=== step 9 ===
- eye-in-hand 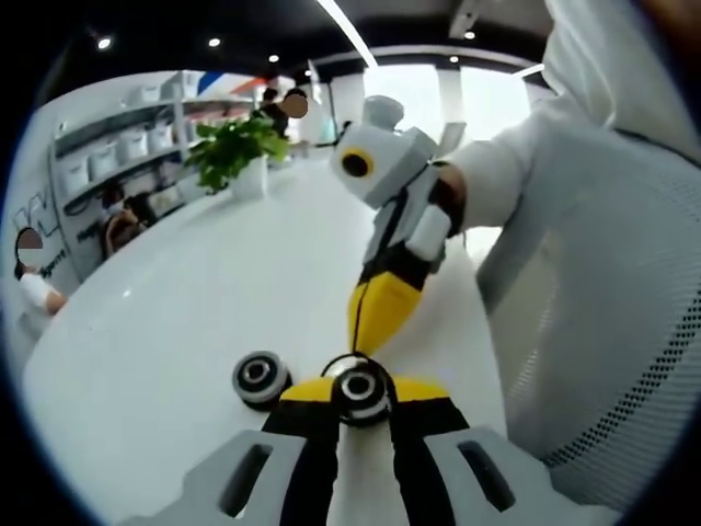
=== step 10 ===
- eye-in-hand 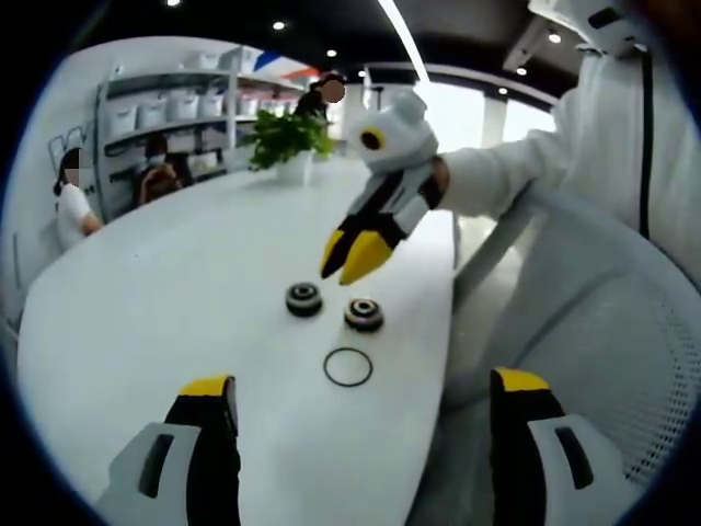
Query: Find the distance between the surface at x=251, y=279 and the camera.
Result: ~29.7 cm
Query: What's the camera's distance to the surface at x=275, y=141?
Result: ~69.1 cm
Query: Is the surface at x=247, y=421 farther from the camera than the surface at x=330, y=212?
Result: No
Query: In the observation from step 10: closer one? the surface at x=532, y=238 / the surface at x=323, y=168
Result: The surface at x=532, y=238
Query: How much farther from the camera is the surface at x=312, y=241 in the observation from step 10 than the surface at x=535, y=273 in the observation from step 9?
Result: 24.3 cm
